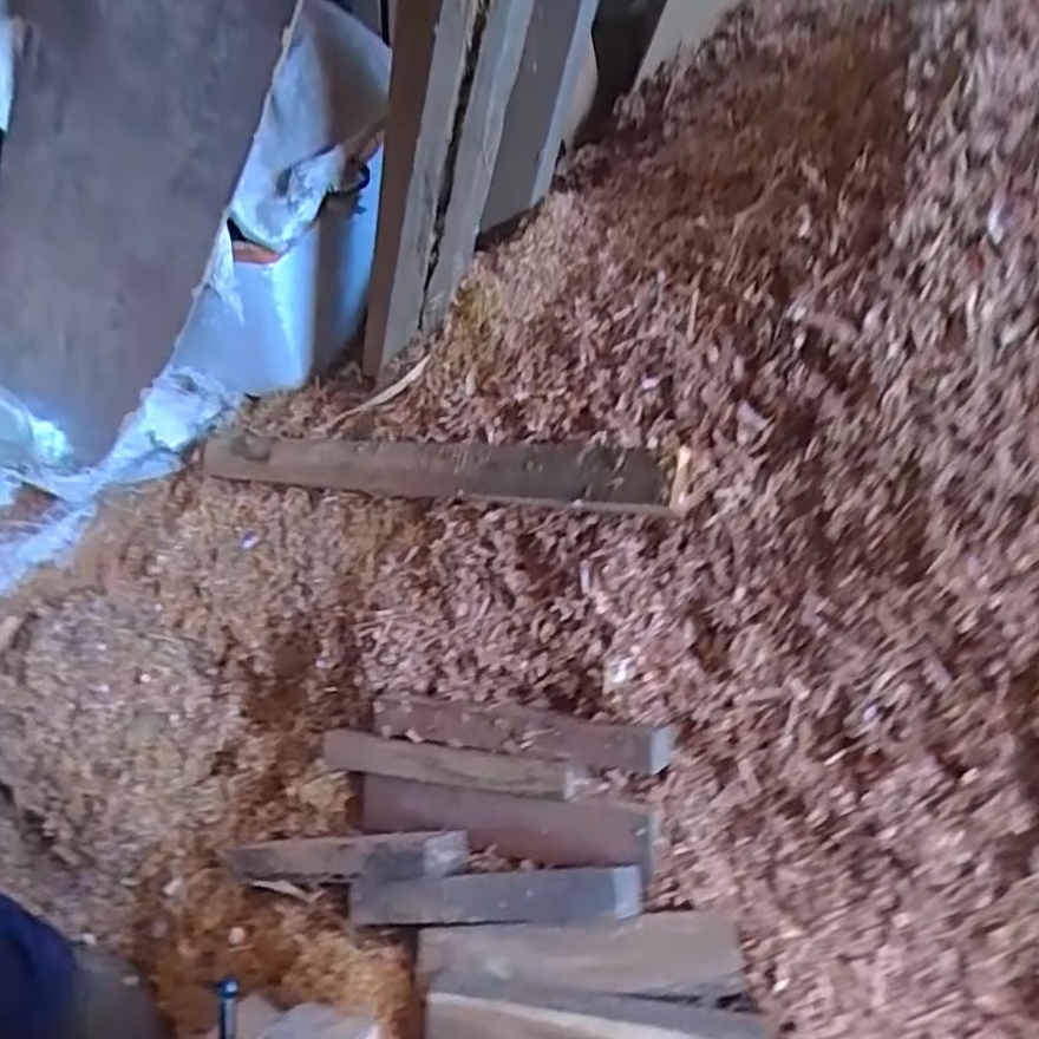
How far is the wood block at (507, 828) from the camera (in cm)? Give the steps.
Edge pixels: (359, 797), (653, 844)
Physical span ≈ 29.1 cm
Apparent span = √((653 - 359)² + (844 - 797)²) = 298 px
Focal length ≈ 780 px
Depth = focal length · physical span / apparent span = 780 · 29.1 / 298 = 76.2 cm
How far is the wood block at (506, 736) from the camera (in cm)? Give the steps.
Edge pixels: (372, 710), (673, 755)
Physical span ≈ 29.8 cm
Apparent span = √((673 - 372)² + (755 - 710)²) = 304 px
Depth = focal length · physical span / apparent span = 780 · 29.8 / 304 = 76.5 cm
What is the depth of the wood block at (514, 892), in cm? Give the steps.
Edge pixels: (349, 905), (642, 894)
Physical span ≈ 26.9 cm
Apparent span = √((642 - 349)² + (905 - 894)²) = 293 px
Depth = focal length · physical span / apparent span = 780 · 26.9 / 293 = 71.6 cm
